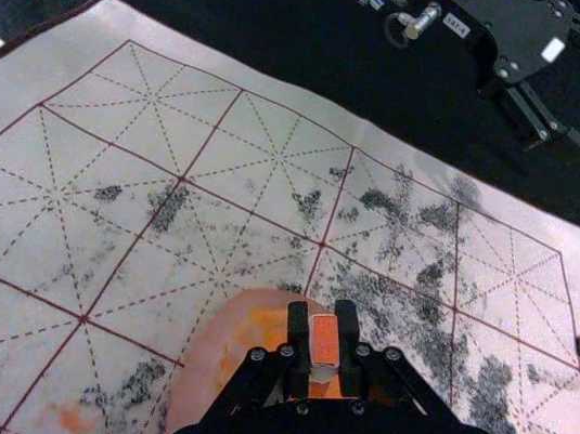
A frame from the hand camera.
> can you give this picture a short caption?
robot gripper above a smudged, grid-lined mat
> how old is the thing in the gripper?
can't tell from a photo
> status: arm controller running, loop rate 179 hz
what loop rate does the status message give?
179 hz
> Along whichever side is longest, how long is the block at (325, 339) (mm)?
24
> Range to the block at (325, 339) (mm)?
149
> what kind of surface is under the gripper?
it's a pale cloth or mat with dark red grid lines, dashed lines and lots of dark smudges.
